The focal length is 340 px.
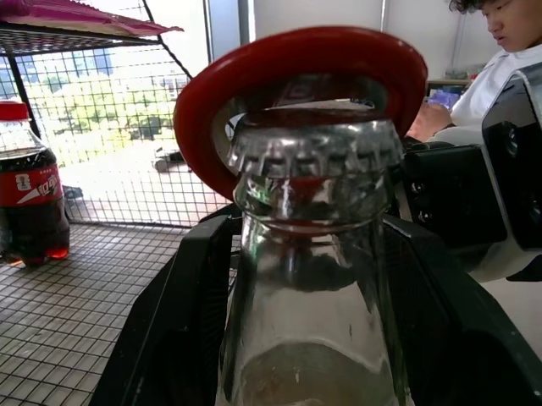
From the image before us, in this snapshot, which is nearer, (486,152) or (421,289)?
(421,289)

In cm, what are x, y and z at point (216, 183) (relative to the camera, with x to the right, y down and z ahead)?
(-1.4, -0.5, 8.2)

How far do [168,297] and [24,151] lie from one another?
313mm

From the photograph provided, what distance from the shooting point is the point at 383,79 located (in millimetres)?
65

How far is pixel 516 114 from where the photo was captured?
0.353ft

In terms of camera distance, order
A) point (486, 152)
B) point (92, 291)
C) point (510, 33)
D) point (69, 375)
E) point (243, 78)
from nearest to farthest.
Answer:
point (243, 78)
point (486, 152)
point (69, 375)
point (92, 291)
point (510, 33)

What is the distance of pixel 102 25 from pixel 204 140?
0.693 feet

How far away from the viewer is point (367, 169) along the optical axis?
0.07 m

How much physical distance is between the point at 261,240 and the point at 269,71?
0.118 ft

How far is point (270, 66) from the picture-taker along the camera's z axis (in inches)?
2.39

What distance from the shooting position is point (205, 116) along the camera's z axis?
0.07m

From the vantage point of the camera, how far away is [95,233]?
0.39 m

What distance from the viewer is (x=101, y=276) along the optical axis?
1.014 feet

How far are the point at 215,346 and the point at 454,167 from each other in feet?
0.33

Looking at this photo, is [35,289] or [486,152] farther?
[35,289]

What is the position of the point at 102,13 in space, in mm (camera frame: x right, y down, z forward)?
(-107, -120, 208)

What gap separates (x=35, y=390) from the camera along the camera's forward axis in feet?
0.65

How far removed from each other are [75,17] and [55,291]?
223mm

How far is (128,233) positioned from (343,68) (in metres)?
0.38

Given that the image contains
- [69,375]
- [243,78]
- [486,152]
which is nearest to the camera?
[243,78]

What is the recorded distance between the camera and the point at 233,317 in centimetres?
8.0

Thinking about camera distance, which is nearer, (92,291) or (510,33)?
(92,291)

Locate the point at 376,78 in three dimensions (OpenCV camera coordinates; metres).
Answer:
(0.020, -0.024, 0.064)
